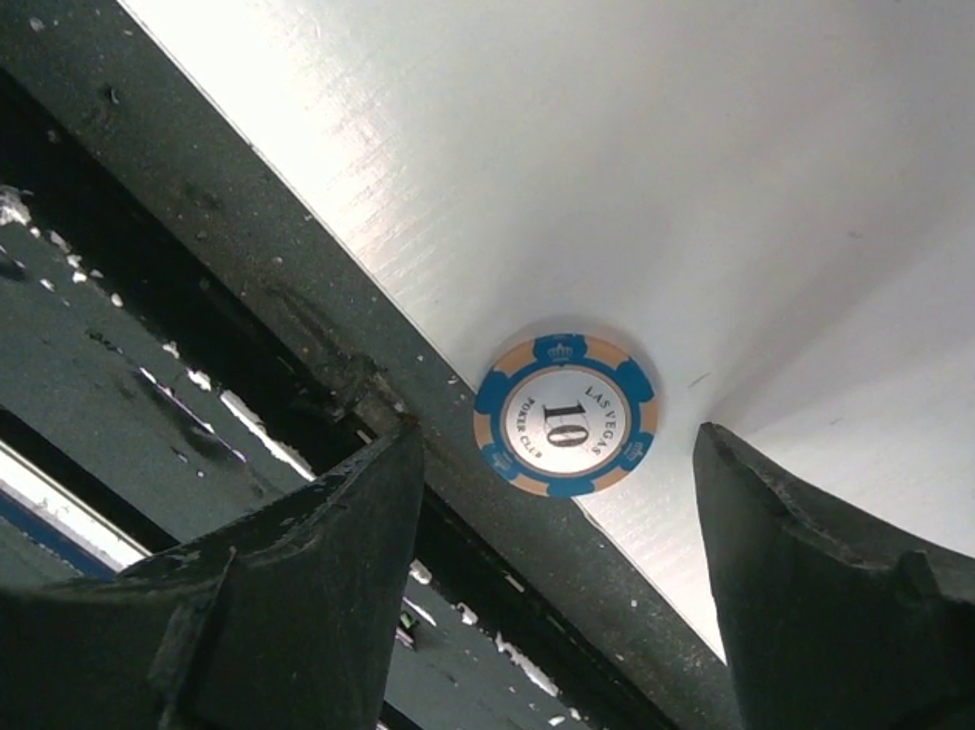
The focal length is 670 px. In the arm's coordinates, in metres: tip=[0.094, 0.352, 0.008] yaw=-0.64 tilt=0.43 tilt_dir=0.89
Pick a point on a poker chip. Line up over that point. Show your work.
Poker chip: at (567, 396)
Spot straight below the gripper: (558, 434)
Error right in the image ≈ 0.001 m
Error up in the image ≈ 0.010 m
Image right, in the arm's axes = (cos(yaw), sin(yaw)) = (cos(-0.64), sin(-0.64)) = (0.802, -0.597)
Image up, in the arm's axes = (-sin(yaw), cos(yaw)) = (0.597, 0.802)
Move = error right × image right + error up × image up = 0.001 × (0.802, -0.597) + 0.010 × (0.597, 0.802) = (0.007, 0.007) m
New position = tip + move = (0.094, 0.352) + (0.007, 0.007) = (0.101, 0.359) m
Distance to move = √(0.007² + 0.007²) = 0.010 m
Already lined up (within 0.02 m)? 0.010 < 0.02, so yes
